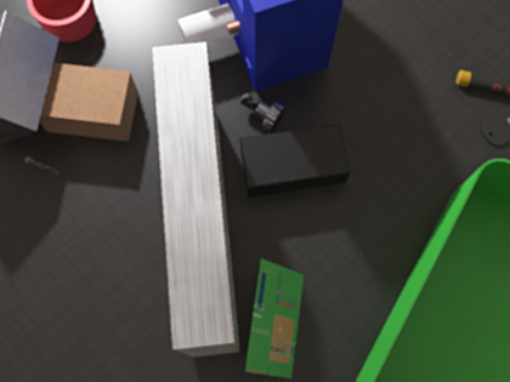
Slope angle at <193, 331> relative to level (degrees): 0 deg
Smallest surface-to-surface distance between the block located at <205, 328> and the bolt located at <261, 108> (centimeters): 2.2 cm
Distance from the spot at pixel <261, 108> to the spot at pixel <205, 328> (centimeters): 22.6 cm
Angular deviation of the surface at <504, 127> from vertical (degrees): 89 deg
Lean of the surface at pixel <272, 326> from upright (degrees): 37 deg
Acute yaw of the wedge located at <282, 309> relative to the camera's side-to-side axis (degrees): 82 deg
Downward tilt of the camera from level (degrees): 73 deg
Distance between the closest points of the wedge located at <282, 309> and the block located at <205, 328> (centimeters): 0.8 cm
